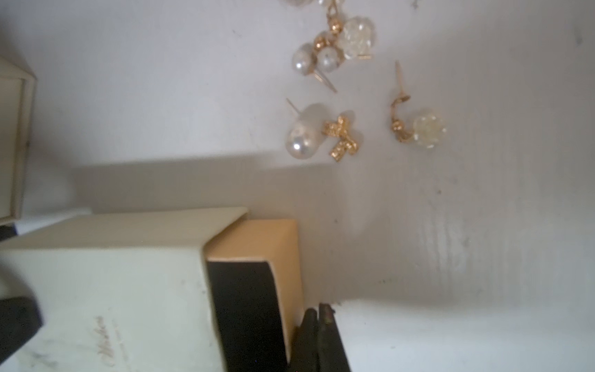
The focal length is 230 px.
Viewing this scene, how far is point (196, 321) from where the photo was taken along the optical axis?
0.083 meters

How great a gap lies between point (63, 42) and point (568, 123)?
20.3 centimetres

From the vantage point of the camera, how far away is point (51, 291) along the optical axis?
0.097 meters

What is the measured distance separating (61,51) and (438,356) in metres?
0.213

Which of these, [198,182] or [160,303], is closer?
[160,303]

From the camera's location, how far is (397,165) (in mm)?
90

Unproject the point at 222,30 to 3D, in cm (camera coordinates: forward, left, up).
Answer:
(9.4, 2.9, 5.6)

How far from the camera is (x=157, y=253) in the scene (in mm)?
81

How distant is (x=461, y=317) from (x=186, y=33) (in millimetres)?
159

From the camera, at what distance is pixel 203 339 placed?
0.277ft

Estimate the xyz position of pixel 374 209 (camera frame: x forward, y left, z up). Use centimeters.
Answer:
(9.5, -3.2, -0.9)

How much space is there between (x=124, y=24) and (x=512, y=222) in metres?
0.172

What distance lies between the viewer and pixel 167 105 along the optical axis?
0.105m

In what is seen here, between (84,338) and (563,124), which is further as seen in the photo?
(84,338)

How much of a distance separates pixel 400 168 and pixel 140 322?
0.113 metres

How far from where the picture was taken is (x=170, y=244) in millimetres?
82

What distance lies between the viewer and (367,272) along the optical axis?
10.1cm

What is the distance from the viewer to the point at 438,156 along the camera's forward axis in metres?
0.086

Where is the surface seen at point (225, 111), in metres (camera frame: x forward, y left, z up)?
(0.100, 0.029, 0.029)

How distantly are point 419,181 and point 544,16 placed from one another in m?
0.061
